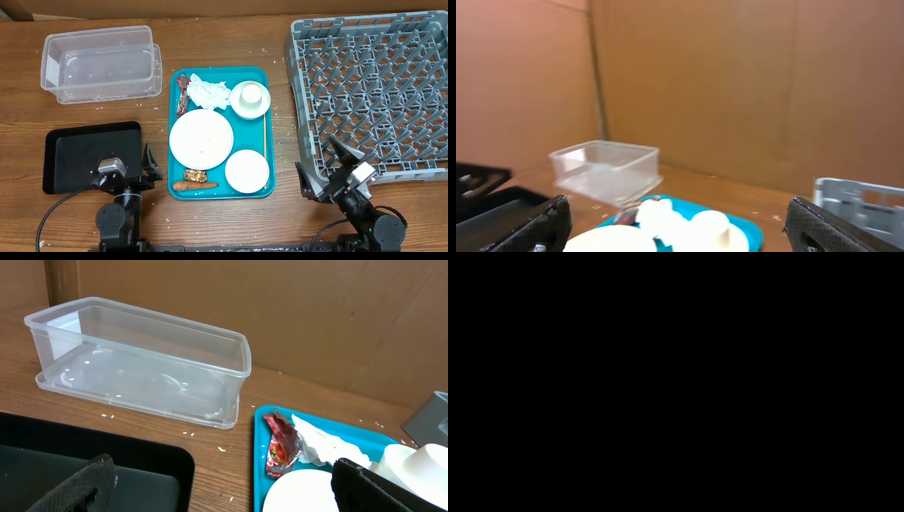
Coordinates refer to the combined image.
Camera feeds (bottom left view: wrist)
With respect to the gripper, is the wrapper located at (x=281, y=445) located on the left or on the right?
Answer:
Right
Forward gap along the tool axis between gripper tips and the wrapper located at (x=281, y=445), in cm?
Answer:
About 19.8 centimetres
